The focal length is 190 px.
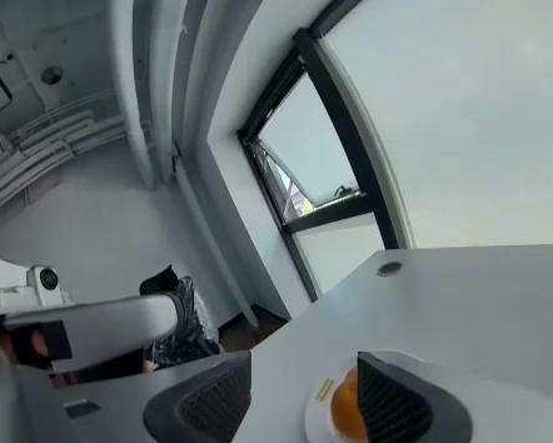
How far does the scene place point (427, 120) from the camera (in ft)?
1.82

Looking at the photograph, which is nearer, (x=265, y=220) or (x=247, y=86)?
(x=247, y=86)

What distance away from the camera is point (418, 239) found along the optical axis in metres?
0.73

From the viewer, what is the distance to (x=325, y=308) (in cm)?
38.0

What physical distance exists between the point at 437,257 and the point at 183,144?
80.51 inches

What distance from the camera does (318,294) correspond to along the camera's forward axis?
1559 millimetres

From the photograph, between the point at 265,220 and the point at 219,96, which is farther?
the point at 265,220

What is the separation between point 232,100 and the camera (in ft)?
3.76

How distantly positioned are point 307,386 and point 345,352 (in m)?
0.08

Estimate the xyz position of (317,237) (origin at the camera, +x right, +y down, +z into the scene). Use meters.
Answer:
(0.294, 0.110, 1.348)

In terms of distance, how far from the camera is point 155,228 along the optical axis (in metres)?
2.07

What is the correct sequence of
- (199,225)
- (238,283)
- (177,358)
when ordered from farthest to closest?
(238,283), (199,225), (177,358)

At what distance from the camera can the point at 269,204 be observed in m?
1.55

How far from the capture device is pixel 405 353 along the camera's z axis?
174mm

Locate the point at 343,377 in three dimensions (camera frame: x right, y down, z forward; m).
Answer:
(0.084, 0.202, 0.185)

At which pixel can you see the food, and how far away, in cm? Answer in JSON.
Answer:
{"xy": [342, 412], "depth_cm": 10.5}

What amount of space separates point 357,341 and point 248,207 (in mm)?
1318

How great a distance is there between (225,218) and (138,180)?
125.9 cm
